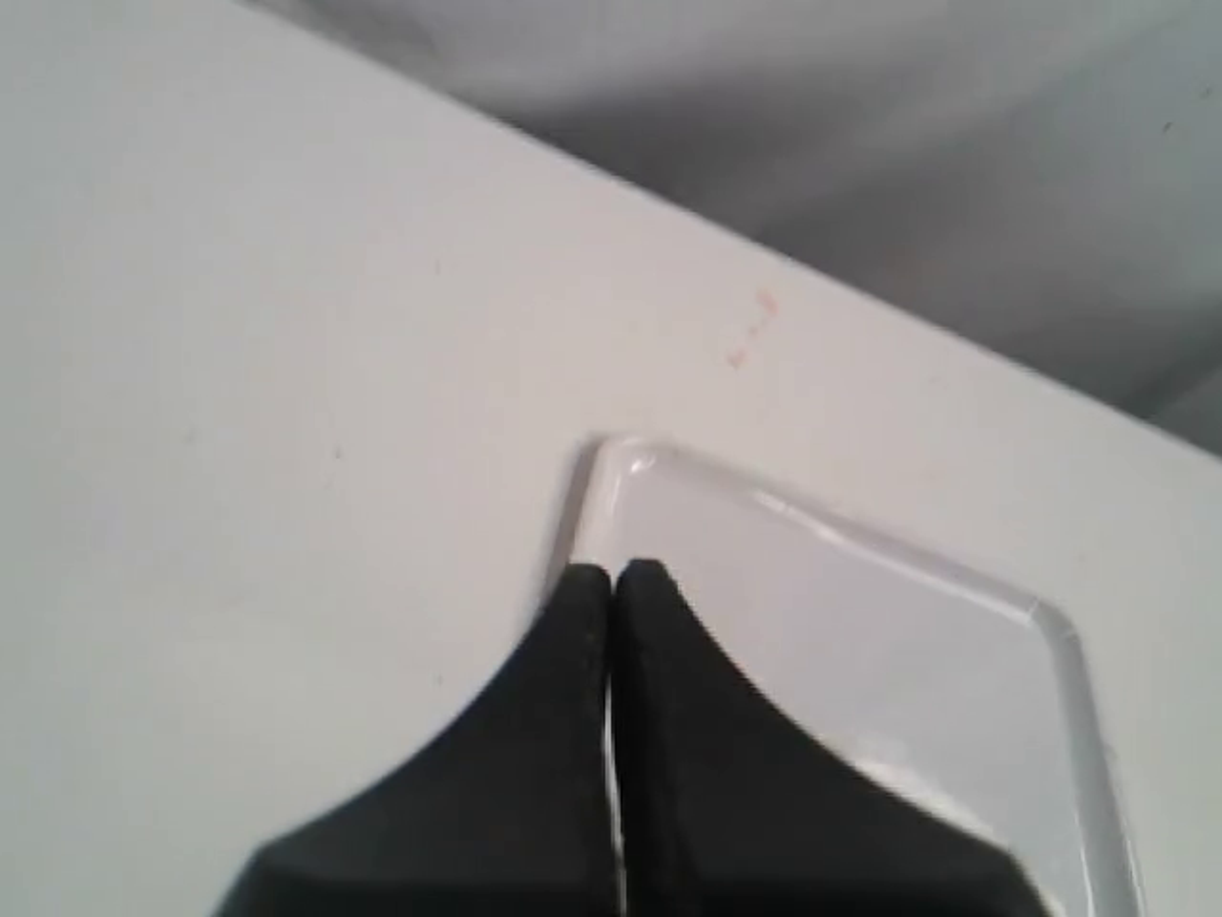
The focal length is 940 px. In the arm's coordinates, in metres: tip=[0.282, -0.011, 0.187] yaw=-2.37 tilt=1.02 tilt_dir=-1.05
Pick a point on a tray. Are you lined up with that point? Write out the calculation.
Tray: at (860, 669)
Going straight down, the gripper lands at: (336, 910)
Gap right in the picture ~ 0.213 m
Gap up in the picture ~ 0.108 m
Picture right, in the arm's axes = (cos(yaw), sin(yaw)) = (cos(-2.37), sin(-2.37)) = (-0.717, -0.697)
Picture up, in the arm's axes = (-sin(yaw), cos(yaw)) = (0.697, -0.717)
Move = gap right * picture right + gap up * picture up = 0.213 * (-0.717, -0.697) + 0.108 * (0.697, -0.717) = (-0.077, -0.226) m
Target = tip + move = (0.282, -0.011) + (-0.077, -0.226) = (0.205, -0.237) m
Distance to move = sqrt((-0.077)**2 + (-0.226)**2) = 0.239 m
Lined up (within 0.02 m)? 0.239 >= 0.02, so no
